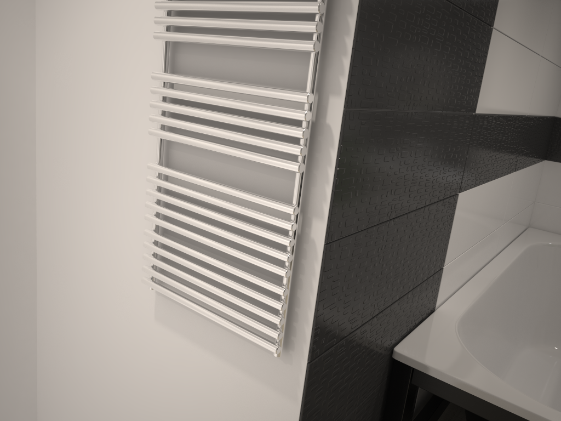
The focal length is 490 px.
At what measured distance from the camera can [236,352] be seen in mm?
1211

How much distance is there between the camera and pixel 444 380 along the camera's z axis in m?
1.41

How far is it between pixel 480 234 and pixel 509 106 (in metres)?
0.56

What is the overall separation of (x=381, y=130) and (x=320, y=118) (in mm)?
184

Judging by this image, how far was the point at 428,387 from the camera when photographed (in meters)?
1.46

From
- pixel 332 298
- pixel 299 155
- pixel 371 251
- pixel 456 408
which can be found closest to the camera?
pixel 299 155

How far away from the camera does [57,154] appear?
1606 millimetres

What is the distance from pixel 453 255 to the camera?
1.85 metres

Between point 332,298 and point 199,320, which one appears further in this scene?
point 199,320

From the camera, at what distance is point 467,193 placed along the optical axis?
1.81 meters

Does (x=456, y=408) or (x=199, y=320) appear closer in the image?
(x=199, y=320)

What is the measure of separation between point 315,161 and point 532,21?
1.53 m

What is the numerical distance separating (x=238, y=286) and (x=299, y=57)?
52 cm

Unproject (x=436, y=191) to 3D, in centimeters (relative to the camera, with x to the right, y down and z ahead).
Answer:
(49, -1, 151)

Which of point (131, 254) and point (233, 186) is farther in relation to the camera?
point (131, 254)

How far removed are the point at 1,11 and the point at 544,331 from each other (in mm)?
3199

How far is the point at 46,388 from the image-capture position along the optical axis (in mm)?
1862

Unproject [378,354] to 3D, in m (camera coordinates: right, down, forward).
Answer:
(0.29, 0.47, 1.43)

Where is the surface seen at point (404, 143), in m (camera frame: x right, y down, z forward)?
(0.31, -0.13, 1.22)

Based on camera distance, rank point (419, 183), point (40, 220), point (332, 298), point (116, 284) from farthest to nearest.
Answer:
point (40, 220) → point (116, 284) → point (419, 183) → point (332, 298)

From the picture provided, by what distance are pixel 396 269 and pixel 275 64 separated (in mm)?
696

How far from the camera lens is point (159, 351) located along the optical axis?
1.40 meters

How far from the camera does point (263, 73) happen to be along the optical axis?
106cm
